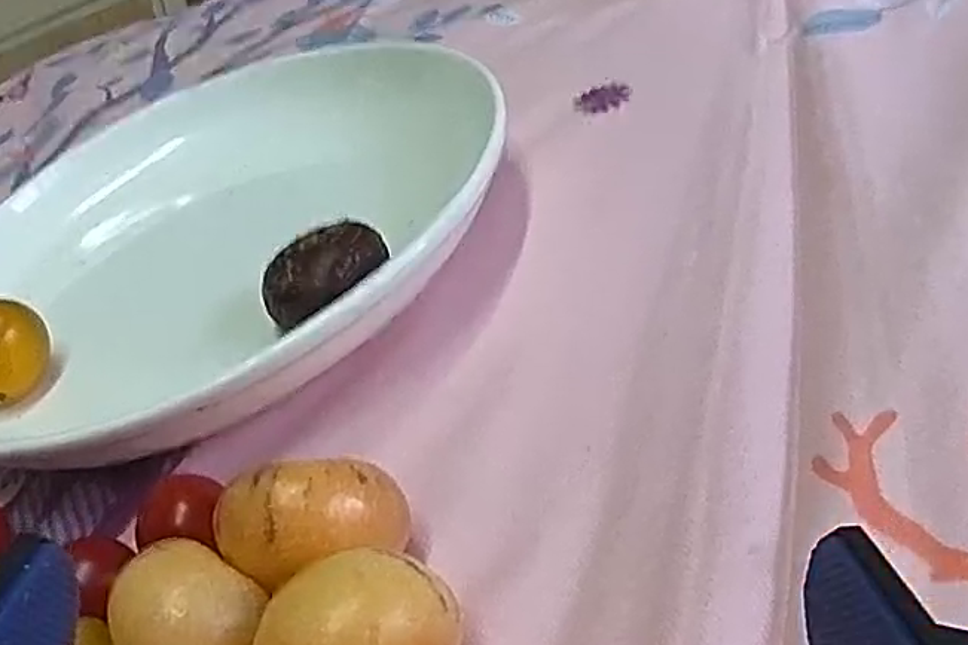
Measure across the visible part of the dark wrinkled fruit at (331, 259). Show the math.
Real size ≈ 4.0 cm
Edges: (265, 303), (374, 231)
Size in the image = √((374 − 265)² + (303 − 231)²) = 131 px
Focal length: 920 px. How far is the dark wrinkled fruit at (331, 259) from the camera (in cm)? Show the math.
Depth = focal length × real size / size in the image = 920 × 4.0 / 131 = 28.1 cm
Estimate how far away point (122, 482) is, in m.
0.27
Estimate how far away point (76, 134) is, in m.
0.55
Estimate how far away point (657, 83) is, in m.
0.37
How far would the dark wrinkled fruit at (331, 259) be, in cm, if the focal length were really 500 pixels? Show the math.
Depth = focal length × real size / size in the image = 500 × 4.0 / 131 = 15.3 cm
